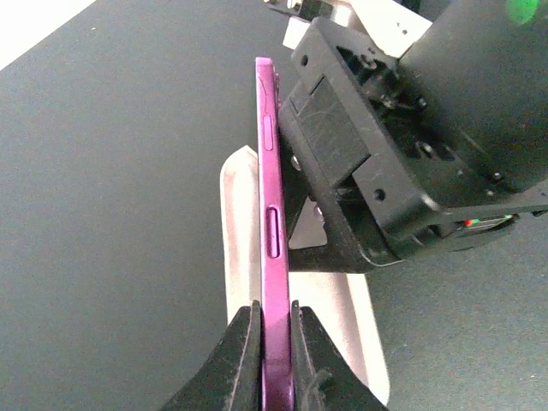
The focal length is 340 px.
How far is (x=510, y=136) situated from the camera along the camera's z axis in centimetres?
7.9

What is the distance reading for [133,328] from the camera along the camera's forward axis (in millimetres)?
199

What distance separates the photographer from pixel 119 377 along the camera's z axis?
18.9 centimetres

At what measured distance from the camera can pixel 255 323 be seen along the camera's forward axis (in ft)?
0.261

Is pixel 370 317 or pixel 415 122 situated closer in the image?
pixel 415 122

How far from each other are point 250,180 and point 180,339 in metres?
0.103

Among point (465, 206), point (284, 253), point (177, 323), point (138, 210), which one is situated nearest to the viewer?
point (465, 206)

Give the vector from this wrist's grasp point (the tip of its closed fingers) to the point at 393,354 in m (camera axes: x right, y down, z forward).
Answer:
(0.056, 0.037, 0.064)

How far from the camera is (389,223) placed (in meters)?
0.074

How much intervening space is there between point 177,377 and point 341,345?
9.0 centimetres

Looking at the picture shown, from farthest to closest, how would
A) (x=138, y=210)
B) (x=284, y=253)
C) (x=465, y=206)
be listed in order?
(x=138, y=210) → (x=284, y=253) → (x=465, y=206)

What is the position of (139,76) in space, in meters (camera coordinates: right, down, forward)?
(-0.118, -0.115, 0.292)

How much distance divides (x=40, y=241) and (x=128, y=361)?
0.396 feet

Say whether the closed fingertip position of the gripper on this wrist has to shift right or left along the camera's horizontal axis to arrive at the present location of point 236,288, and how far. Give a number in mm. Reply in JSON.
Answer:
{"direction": "left", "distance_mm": 22}

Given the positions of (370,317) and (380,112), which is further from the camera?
(370,317)

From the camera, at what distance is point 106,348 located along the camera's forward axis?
19.8 cm

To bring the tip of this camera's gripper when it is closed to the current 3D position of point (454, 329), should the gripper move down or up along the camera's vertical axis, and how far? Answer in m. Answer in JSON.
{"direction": "down", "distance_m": 0.024}

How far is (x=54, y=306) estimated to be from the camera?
0.219m

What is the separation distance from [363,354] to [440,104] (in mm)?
124

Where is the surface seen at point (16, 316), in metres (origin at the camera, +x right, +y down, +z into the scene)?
(-0.173, 0.073, 0.223)

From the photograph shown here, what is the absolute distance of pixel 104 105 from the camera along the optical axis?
0.288 metres

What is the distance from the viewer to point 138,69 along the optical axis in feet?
0.973

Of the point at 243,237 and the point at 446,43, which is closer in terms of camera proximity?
the point at 446,43

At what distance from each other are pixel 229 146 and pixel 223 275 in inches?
3.56

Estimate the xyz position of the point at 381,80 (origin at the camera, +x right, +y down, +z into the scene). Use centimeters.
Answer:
(3.1, -3.7, 9.7)

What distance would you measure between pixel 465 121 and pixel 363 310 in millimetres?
114

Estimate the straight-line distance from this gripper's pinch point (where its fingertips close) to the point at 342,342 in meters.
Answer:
0.086
